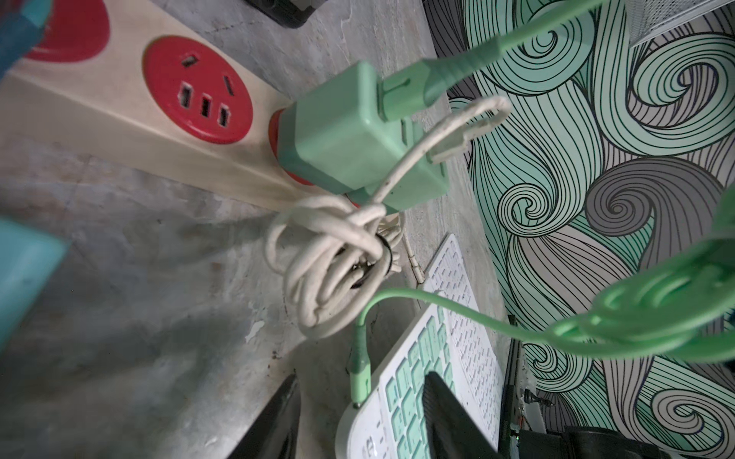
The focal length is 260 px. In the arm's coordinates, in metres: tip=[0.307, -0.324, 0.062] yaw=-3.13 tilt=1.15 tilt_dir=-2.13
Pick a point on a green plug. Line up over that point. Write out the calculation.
Green plug: at (360, 376)
Going straight down, the gripper lands at: (279, 373)
Gap right in the image: about 0.013 m
Gap up in the image: about 0.000 m
Image right, in the arm's axes = (cos(yaw), sin(yaw)) = (cos(-3.13), sin(-3.13)) = (-1.000, -0.012)
Image up, in the arm's axes = (-sin(yaw), cos(yaw)) = (0.012, -1.000)
Move = gap right * image right + gap up * image up = 0.013 * (-1.000, -0.012) + 0.000 * (0.012, -1.000) = (-0.013, 0.000) m
Target = tip + move = (0.307, -0.324) + (-0.013, 0.000) = (0.294, -0.324) m
Length of the move = sqrt((-0.013)^2 + 0.000^2) = 0.013 m
Lined up already (within 0.02 m)? 0.013 < 0.02, so yes
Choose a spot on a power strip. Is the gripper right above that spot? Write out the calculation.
Power strip: at (119, 115)
Going straight down, the gripper lands at: (279, 373)
Gap right in the image: about -0.085 m
Gap up in the image: about 0.069 m
Image right, in the arm's axes = (cos(yaw), sin(yaw)) = (cos(-3.13), sin(-3.13)) = (-1.000, -0.012)
Image up, in the arm's axes = (-sin(yaw), cos(yaw)) = (0.012, -1.000)
Move = gap right * image right + gap up * image up = -0.085 * (-1.000, -0.012) + 0.069 * (0.012, -1.000) = (0.086, -0.068) m
Target = tip + move = (0.307, -0.324) + (0.086, -0.068) = (0.393, -0.392) m
Length of the move = sqrt(0.086^2 + (-0.068)^2) = 0.110 m
Lined up (within 0.02 m)? 0.110 >= 0.02, so no
